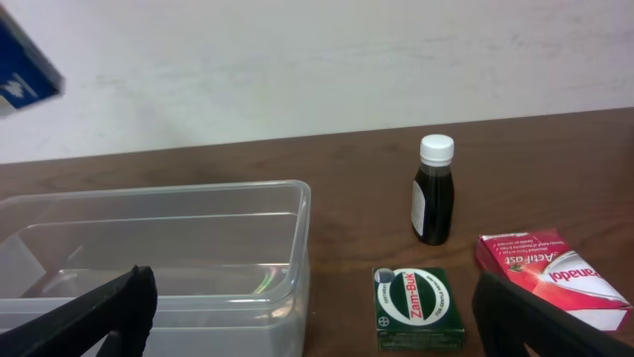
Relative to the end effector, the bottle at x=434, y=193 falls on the right.
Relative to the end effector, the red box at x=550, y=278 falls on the right.
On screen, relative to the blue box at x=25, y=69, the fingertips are lower.
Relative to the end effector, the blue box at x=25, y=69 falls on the left.
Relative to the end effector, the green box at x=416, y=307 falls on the right.
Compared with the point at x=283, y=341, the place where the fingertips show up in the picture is higher.
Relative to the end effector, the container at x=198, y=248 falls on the left.
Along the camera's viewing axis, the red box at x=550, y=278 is 25 cm out.
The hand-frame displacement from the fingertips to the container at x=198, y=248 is 12 cm left, 14 cm down and 21 cm forward.
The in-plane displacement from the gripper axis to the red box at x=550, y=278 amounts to 18 cm right and 10 cm down.
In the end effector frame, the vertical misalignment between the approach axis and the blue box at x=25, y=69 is 5 cm up.
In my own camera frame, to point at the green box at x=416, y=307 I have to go down.
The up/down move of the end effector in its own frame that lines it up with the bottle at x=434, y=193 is 7 cm down.
